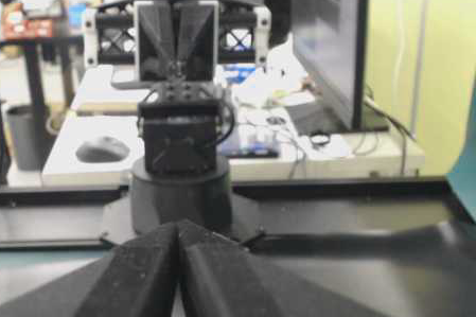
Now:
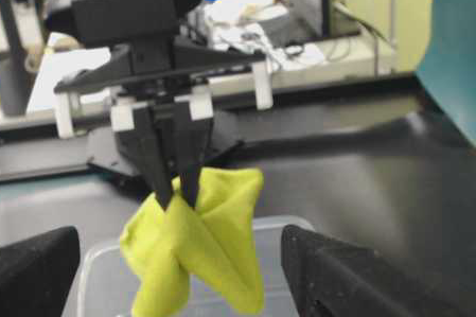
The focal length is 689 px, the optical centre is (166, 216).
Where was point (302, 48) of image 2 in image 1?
[328, 138]
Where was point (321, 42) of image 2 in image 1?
[348, 135]
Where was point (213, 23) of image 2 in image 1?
[239, 104]
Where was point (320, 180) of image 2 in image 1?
[343, 284]
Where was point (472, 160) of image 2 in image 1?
out of view
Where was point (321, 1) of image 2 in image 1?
[354, 94]
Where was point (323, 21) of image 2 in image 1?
[354, 115]
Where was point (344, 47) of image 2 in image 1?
[370, 142]
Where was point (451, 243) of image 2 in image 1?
out of view
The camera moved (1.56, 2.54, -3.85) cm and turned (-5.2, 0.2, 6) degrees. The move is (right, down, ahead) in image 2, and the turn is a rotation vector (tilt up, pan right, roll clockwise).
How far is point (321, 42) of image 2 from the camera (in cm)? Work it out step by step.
In image 1: (348, 135)
Lens distortion: small
Without the rotation = (348, 135) rotated by (5.2, -0.2, -6) degrees = (335, 52)
Shift in x = 335 - 321 = 14 px
Pixels from centre = 335 - 166 = 169 px
Depth = (focal length * move right - pixels from centre * move ahead) / shift = (689 * 1.56 - 169 * (-3.85)) / 14 = (1074.84 - (-650.65)) / 14 = 1725.49 / 14 = 123.2 cm
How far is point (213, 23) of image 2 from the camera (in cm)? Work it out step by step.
In image 1: (239, 104)
Lens distortion: small
Without the rotation = (239, 104) rotated by (5.2, -0.2, -6) degrees = (222, 32)
Shift in x = 222 - 213 = 9 px, too small to triangulate
Depth by eye: about 138.7 cm
